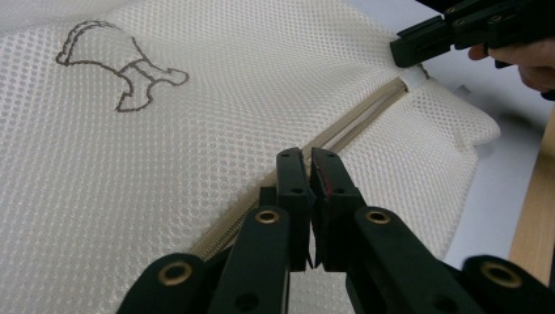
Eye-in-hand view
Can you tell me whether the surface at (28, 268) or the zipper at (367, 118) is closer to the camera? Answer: the surface at (28, 268)
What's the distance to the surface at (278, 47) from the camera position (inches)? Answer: 8.9 inches
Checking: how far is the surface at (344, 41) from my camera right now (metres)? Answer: 0.229 metres
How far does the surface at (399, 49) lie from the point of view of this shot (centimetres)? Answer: 21.4 centimetres
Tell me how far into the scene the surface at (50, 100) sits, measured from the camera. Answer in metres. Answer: 0.156 metres
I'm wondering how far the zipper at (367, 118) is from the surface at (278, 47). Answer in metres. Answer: 0.095 metres
